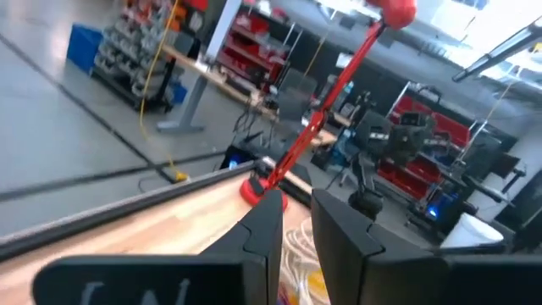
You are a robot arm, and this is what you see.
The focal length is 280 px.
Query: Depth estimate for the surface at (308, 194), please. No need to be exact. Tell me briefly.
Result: Looking through the camera, the surface at (308, 194) is about 973 millimetres away.
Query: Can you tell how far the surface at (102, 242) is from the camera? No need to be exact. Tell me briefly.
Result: The surface at (102, 242) is at a depth of 440 millimetres.
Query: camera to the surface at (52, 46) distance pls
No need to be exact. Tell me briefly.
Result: From where the picture was taken, the surface at (52, 46) is about 3585 millimetres away.
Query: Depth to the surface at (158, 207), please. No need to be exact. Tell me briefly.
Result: The camera sees the surface at (158, 207) at a depth of 577 millimetres.
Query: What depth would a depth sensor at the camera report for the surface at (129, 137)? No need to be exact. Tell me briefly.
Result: From where the picture was taken, the surface at (129, 137) is about 2581 millimetres away.
